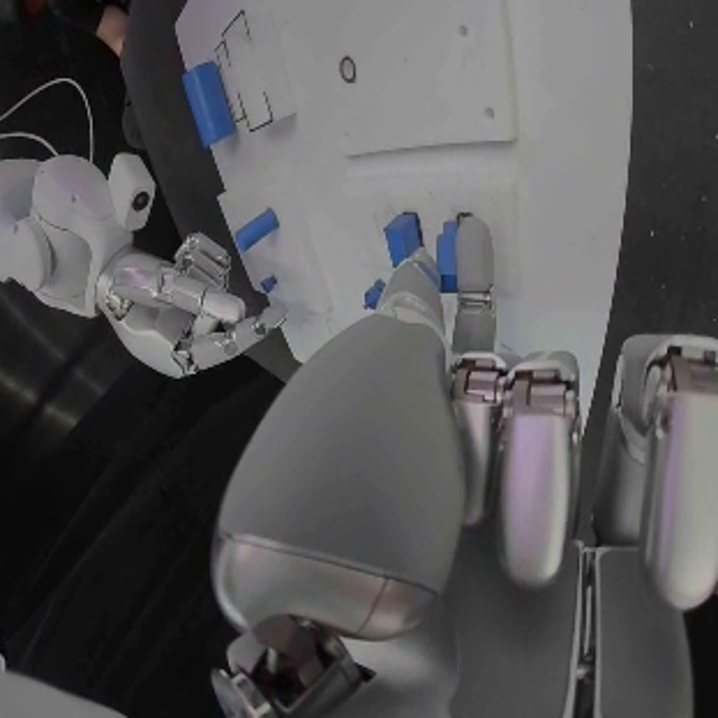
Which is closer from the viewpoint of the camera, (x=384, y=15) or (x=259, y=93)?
(x=384, y=15)

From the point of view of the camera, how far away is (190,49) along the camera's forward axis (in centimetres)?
24.2

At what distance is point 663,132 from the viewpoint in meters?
0.073

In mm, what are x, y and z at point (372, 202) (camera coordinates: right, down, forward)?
(7, -79, 188)

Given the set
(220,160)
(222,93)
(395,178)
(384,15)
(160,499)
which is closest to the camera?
(384,15)

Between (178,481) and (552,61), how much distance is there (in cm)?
124.3

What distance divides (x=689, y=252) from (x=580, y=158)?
6.5 centimetres

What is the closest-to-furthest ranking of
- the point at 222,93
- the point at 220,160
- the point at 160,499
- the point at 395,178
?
the point at 395,178 → the point at 222,93 → the point at 220,160 → the point at 160,499

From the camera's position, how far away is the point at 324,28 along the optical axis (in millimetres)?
140

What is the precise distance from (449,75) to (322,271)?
19.2 cm

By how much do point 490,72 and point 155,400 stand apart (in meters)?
1.432

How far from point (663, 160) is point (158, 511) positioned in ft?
4.178

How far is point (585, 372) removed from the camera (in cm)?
15.7

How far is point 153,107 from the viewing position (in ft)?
1.313

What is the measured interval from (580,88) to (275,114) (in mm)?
188

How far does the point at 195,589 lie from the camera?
756mm

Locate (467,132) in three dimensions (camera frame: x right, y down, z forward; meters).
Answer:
(0.048, -0.084, 0.123)

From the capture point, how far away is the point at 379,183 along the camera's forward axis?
0.177m

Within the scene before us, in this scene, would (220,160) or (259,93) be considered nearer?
(259,93)

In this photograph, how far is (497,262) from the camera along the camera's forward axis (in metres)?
0.152

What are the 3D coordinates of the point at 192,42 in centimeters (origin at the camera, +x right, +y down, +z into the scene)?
(-18.3, -24.7, 23.5)

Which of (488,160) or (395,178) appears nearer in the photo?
(488,160)

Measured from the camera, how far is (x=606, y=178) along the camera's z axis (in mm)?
97
